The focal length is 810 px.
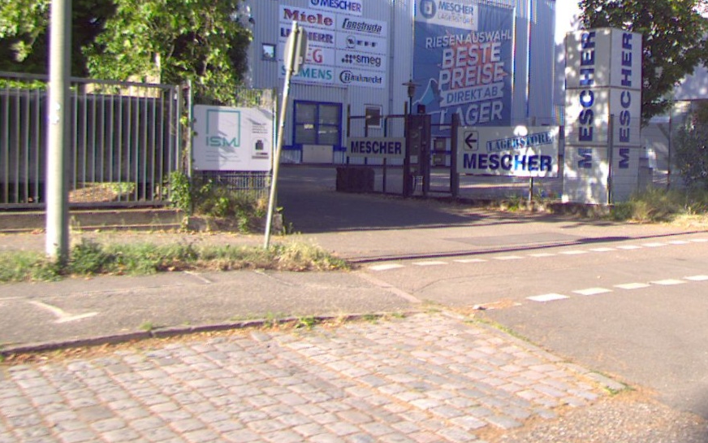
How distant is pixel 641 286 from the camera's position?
8819 mm

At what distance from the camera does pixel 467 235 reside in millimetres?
13724

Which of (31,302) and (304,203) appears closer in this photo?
(31,302)

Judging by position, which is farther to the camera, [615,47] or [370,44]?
[370,44]

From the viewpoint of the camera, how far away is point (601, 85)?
62.8 ft

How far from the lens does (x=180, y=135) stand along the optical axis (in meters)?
12.9

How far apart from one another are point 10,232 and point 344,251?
4397 millimetres

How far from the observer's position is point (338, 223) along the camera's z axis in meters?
15.2

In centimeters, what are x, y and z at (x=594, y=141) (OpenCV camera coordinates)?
(596, -190, 1934)

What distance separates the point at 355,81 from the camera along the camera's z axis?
4746cm

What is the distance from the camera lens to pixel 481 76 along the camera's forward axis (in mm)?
52964

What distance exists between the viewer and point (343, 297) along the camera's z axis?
24.8ft

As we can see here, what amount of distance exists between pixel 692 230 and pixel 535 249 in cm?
513

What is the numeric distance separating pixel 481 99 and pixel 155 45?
41.5m

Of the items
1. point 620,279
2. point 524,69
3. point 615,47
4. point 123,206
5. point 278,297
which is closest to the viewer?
point 278,297

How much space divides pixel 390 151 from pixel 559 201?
19.6 feet

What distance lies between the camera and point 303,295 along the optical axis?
7418mm

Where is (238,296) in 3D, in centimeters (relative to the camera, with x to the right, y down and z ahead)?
(-97, 62, 715)

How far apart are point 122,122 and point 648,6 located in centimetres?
1421

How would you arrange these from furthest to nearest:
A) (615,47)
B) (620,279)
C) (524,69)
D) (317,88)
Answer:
(524,69), (317,88), (615,47), (620,279)

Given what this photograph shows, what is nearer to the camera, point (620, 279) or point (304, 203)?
point (620, 279)

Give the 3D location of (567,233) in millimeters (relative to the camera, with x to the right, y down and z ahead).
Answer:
(3891, 213, 14368)

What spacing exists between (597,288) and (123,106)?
7586mm
